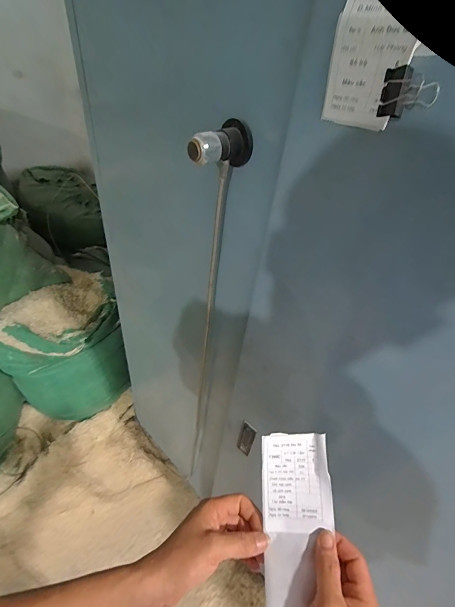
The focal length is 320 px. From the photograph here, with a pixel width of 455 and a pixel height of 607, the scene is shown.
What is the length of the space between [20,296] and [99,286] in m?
0.33

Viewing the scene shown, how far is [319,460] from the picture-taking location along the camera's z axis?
38.1 cm

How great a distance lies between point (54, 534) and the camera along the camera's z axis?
1233 millimetres

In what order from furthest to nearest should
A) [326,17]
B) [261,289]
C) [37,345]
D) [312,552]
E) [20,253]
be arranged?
1. [20,253]
2. [37,345]
3. [261,289]
4. [312,552]
5. [326,17]

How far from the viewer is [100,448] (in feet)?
4.73

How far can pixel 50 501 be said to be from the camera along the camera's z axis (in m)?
1.28

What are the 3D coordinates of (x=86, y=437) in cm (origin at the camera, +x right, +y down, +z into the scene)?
(-64.0, 60.7, 144.3)

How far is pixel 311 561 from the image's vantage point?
13.51 inches

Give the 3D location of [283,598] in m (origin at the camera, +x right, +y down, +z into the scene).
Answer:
(0.058, 0.303, 0.326)

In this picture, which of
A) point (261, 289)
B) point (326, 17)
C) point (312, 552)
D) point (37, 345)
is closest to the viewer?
point (326, 17)

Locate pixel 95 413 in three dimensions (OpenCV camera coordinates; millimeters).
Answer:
(-617, 513, 1488)

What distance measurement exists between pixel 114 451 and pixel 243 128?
148.7 cm

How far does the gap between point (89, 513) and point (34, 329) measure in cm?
77.6

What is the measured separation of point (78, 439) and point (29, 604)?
1271mm

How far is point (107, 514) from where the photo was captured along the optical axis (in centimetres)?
130.4

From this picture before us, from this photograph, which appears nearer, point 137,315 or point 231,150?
point 231,150

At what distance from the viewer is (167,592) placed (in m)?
0.31

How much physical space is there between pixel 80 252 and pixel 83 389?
104.5 cm

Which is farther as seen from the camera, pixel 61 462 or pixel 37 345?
pixel 61 462

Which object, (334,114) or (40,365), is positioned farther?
(40,365)

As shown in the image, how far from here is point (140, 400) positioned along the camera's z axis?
1.48m

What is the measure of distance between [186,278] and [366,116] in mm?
1034

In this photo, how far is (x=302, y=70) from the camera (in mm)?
297
